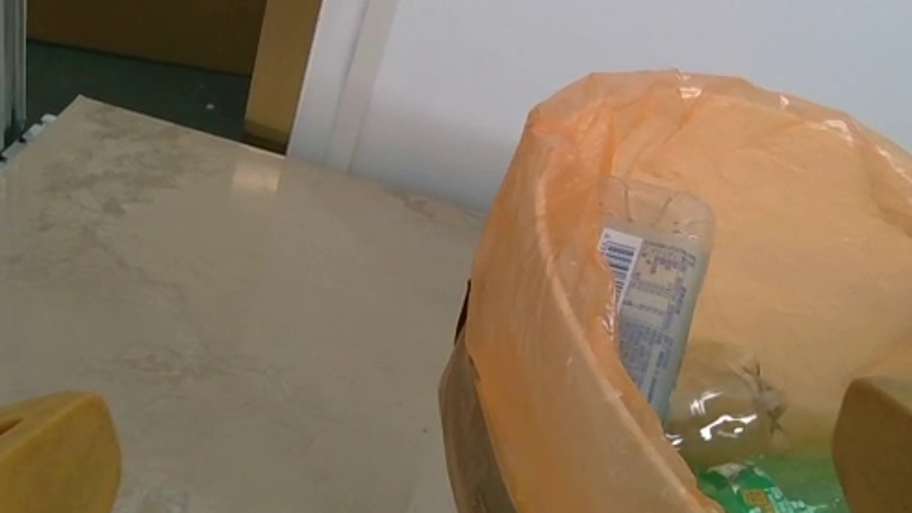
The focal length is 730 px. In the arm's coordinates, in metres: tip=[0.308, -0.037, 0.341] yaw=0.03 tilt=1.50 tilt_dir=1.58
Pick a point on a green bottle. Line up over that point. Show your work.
Green bottle: pixel (786, 500)
Where the gripper would land: below the image
Gap right in the image ≈ 0.176 m
Gap up in the image ≈ 0.112 m
Image right, in the arm's axes = (cos(yaw), sin(yaw)) = (cos(0.03), sin(0.03)) = (1.000, 0.030)
Image up, in the arm's axes = (-sin(yaw), cos(yaw)) = (-0.030, 1.000)
Move = gap right * image right + gap up * image up = 0.176 * (1.000, 0.030) + 0.112 * (-0.030, 1.000) = (0.173, 0.117) m
New position = tip + move = (0.308, -0.037) + (0.173, 0.117) = (0.481, 0.080) m
Length of the move = sqrt(0.173^2 + 0.117^2) = 0.209 m
Lined up before moving (within 0.02 m)? 0.209 >= 0.02, so no
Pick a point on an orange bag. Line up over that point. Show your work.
Orange bag: pixel (848, 247)
Where the gripper would land: below the image
Gap right in the image ≈ 0.207 m
Gap up in the image ≈ 0.205 m
Image right, in the arm's axes = (cos(yaw), sin(yaw)) = (cos(0.03), sin(0.03)) = (1.000, 0.030)
Image up, in the arm's axes = (-sin(yaw), cos(yaw)) = (-0.030, 1.000)
Move = gap right * image right + gap up * image up = 0.207 * (1.000, 0.030) + 0.205 * (-0.030, 1.000) = (0.201, 0.211) m
New position = tip + move = (0.308, -0.037) + (0.201, 0.211) = (0.509, 0.174) m
Length of the move = sqrt(0.201^2 + 0.211^2) = 0.291 m
Lined up before moving (within 0.02 m)? 0.291 >= 0.02, so no
